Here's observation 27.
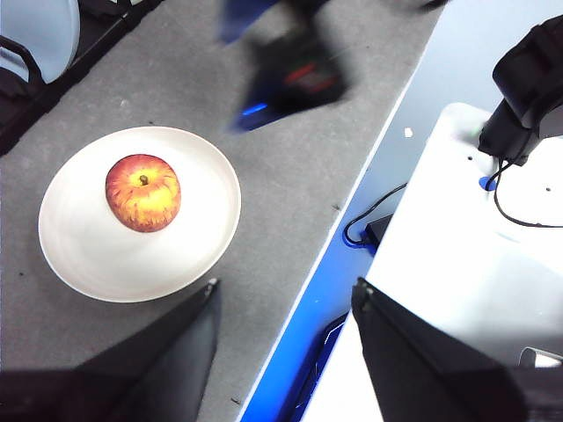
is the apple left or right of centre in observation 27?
left
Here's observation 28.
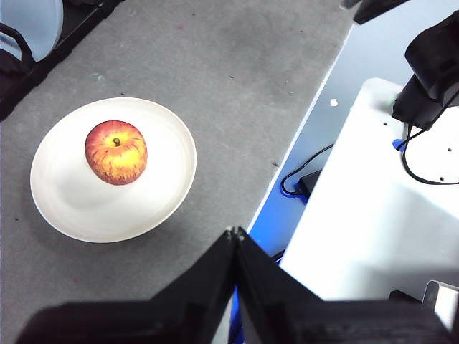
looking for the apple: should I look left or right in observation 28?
left
